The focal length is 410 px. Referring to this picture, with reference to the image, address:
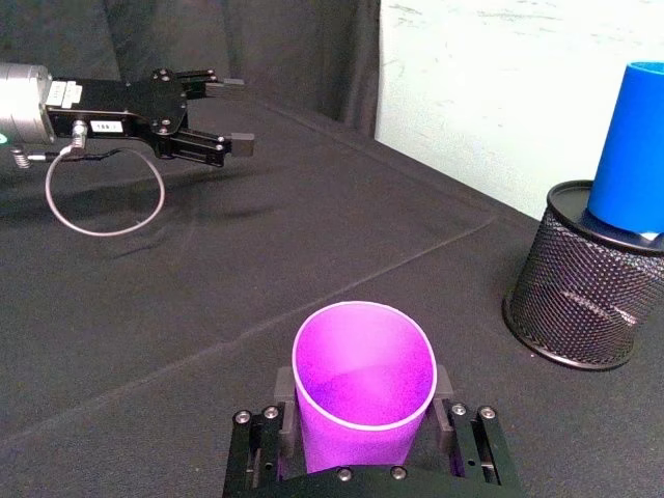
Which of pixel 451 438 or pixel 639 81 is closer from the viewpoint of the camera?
pixel 451 438

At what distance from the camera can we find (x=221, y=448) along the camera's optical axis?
0.216m

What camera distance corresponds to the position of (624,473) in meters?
0.213

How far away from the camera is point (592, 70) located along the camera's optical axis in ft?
1.911

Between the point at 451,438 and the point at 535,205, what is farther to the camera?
the point at 535,205

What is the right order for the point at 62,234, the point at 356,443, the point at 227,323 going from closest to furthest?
the point at 356,443
the point at 227,323
the point at 62,234

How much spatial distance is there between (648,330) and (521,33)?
54.4cm

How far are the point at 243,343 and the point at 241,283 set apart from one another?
6.4cm

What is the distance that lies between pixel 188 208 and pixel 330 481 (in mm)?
364

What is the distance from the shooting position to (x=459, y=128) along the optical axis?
2.675 feet

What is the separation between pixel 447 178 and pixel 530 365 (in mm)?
289

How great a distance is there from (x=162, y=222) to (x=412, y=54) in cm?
69.5

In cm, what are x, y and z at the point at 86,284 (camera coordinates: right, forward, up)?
(-19.1, 31.6, -2.7)

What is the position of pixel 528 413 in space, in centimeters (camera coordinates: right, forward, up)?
(11.7, 24.0, -9.7)

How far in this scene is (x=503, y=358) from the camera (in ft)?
0.903

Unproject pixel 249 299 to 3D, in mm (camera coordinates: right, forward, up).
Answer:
(-62, 312, -38)

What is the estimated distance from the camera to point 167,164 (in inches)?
19.94

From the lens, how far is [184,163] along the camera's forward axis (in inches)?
20.18

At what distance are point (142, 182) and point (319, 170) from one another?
0.676 ft

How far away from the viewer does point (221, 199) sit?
43.9 cm

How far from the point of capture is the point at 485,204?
455mm

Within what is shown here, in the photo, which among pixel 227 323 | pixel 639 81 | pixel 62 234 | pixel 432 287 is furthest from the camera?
pixel 62 234

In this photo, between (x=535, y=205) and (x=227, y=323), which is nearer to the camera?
(x=227, y=323)
